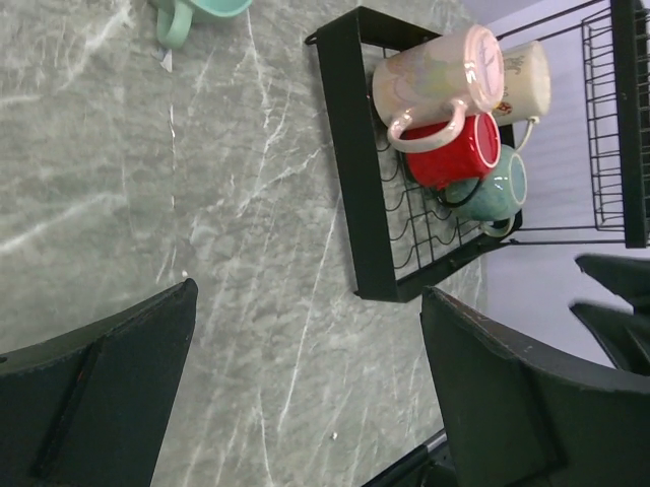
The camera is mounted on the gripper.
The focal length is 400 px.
Operator: I want to know how far point (514, 63) is from the camera. No need to be exact. Answer in a sentence.
Robot: It's about 52 centimeters away.
Operator: Is point (109, 157) further back in the scene than point (411, 442)? True or false?
Robot: False
Operator: Where along the depth axis is point (505, 304), counting from the camera? No need to be exact. Answer in a sentence.
Robot: I'd estimate 74 centimeters.
Operator: Checking: how far is point (326, 428) from my camera right now? No need to be exact. Tell me briefly.
Robot: Estimated at 41 centimeters.
Operator: In the actual world, point (411, 442) is how far from point (473, 421)? No need to be exact. Tell me briefly.
Robot: Roughly 49 centimeters.
Operator: I'd like to know which is nearer the camera: point (473, 421) or point (33, 75). Answer in a sentence.
Robot: Point (473, 421) is the nearer one.
